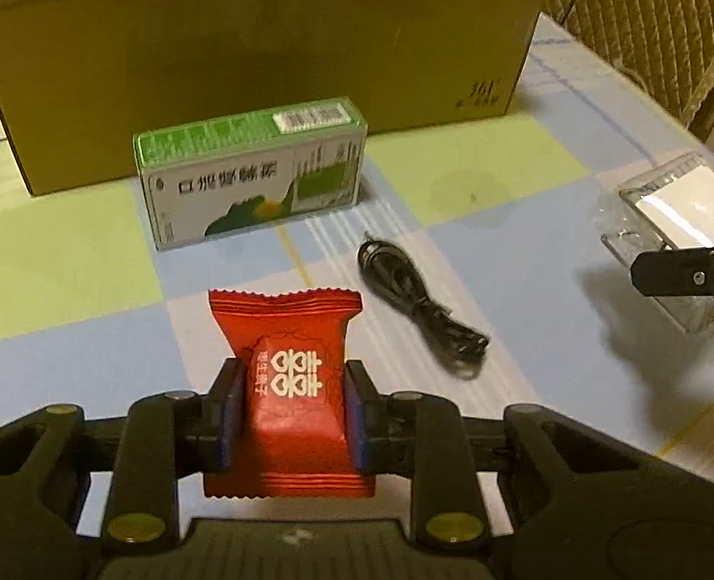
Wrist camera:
Q1. For this photo, is the surface at (71,238) or the surface at (465,232) closer to the camera?
A1. surface at (71,238)

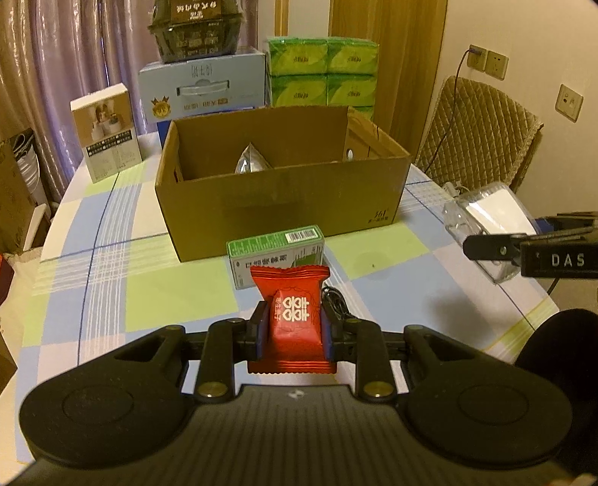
Q2. For this photo, is the surface at (416,64) or the surface at (419,180) closer to the camera?
A2. surface at (419,180)

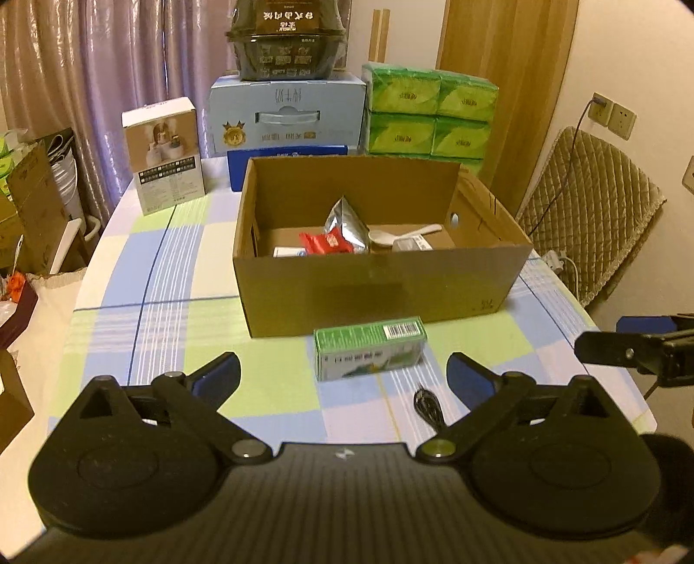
Q3. For this photo, is the surface at (370,191) or the surface at (93,201) closer to the camera?
A3. surface at (370,191)

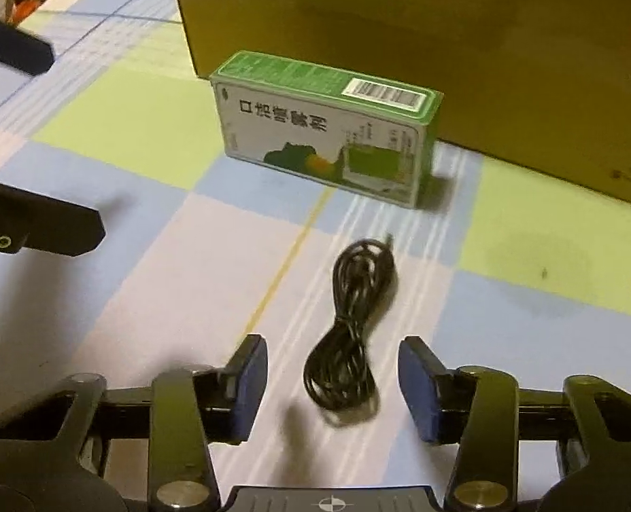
Q4. For this photo, is the surface at (51,104) or the surface at (621,91) closer to the camera?
A4. surface at (621,91)

